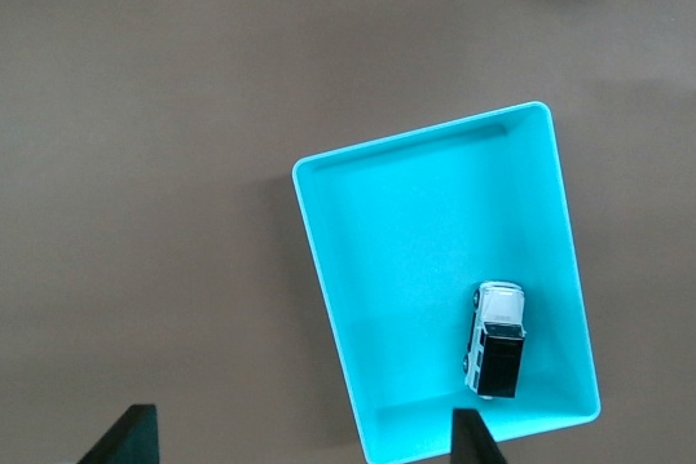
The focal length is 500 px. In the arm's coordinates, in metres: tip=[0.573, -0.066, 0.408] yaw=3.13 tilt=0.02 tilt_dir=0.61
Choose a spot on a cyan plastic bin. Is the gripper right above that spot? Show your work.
Cyan plastic bin: at (423, 215)
Where the gripper would land: (335, 243)
Gap right in the image ≈ 0.101 m
Gap up in the image ≈ 0.030 m
Image right, in the arm's axes = (cos(yaw), sin(yaw)) = (cos(3.13), sin(3.13)) = (-1.000, 0.012)
Image up, in the arm's axes = (-sin(yaw), cos(yaw)) = (-0.012, -1.000)
Move = gap right × image right + gap up × image up = 0.101 × (-1.000, 0.012) + 0.030 × (-0.012, -1.000) = (-0.101, -0.029) m
New position = tip + move = (0.573, -0.066) + (-0.101, -0.029) = (0.472, -0.095) m
Length of the move = √((-0.101)² + (-0.029)²) = 0.105 m
Lined up (within 0.02 m)? 0.105 ≥ 0.02, so no
